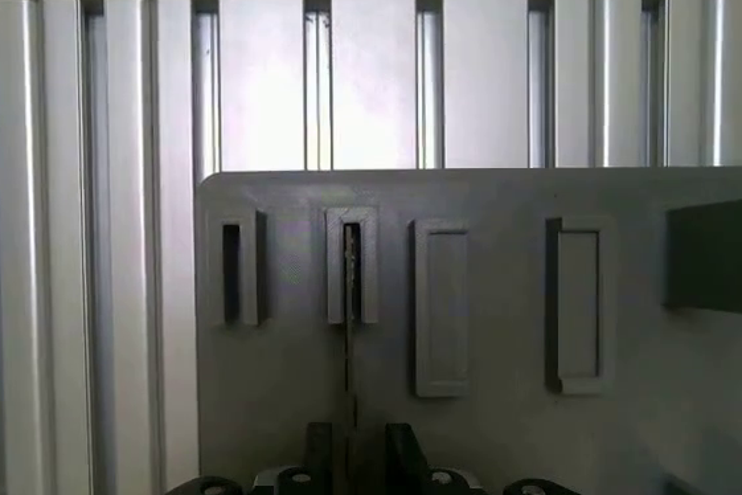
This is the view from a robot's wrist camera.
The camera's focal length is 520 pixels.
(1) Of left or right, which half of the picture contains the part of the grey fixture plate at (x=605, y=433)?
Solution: Right.
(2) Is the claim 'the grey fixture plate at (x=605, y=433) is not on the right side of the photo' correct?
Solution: No.
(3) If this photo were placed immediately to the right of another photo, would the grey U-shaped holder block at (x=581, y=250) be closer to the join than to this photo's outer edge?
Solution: No.
